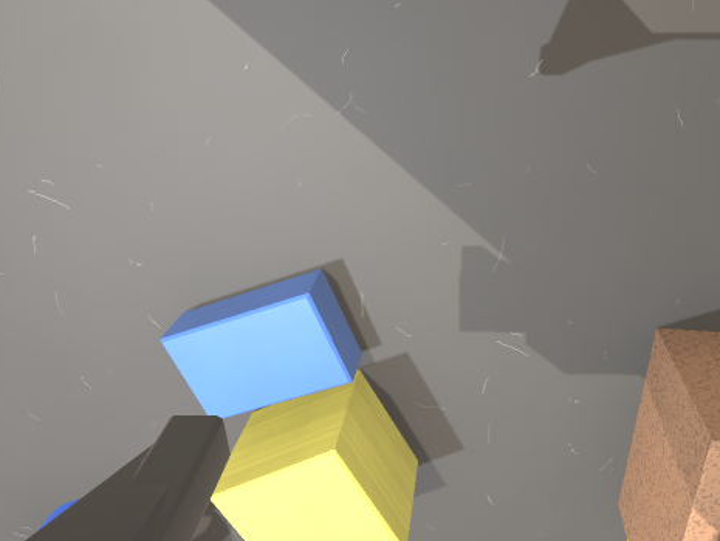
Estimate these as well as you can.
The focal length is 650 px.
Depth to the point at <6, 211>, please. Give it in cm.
27.7 cm

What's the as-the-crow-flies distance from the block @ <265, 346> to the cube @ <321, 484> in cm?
5.6 cm

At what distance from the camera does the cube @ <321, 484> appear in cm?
23.8 cm

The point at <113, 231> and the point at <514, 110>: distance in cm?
16.1 cm

